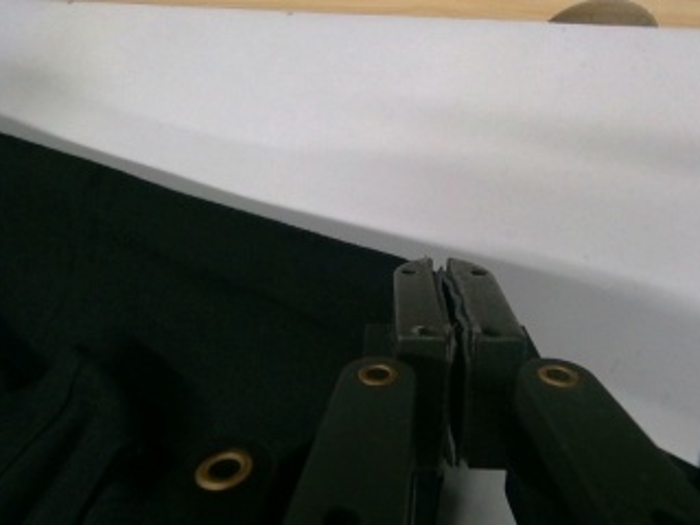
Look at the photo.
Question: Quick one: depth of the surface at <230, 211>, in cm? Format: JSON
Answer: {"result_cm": 20.8}

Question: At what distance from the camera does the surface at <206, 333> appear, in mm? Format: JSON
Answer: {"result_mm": 189}

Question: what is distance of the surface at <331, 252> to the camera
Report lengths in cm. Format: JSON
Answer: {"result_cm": 17.9}

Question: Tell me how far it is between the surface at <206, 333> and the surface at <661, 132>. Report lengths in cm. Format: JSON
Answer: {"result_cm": 17.8}

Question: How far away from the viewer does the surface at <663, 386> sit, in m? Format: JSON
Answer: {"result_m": 0.122}

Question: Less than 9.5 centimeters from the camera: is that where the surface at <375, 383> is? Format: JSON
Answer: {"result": true}

